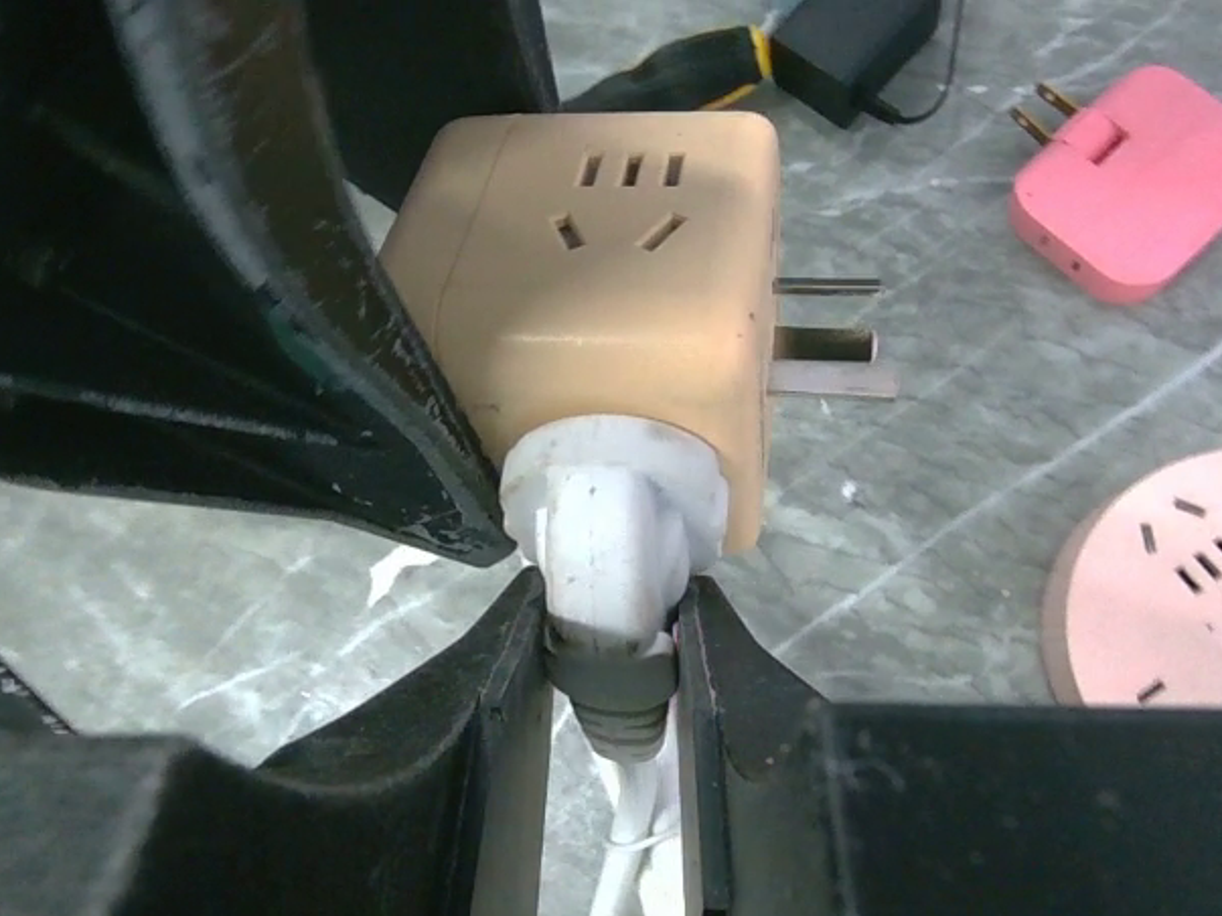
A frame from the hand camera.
(1) Which side of the tan cube socket is the pink square adapter on in the image, left or right?
A) right
B) left
Solution: A) right
(2) Is the 5.1 centimeters finger gap too small to fit the pink square adapter?
A) No
B) Yes
Solution: B) Yes
(3) With the tan cube socket as the destination, does the pink square adapter travel closer to the camera or farther from the camera?
A) farther
B) closer
Solution: B) closer
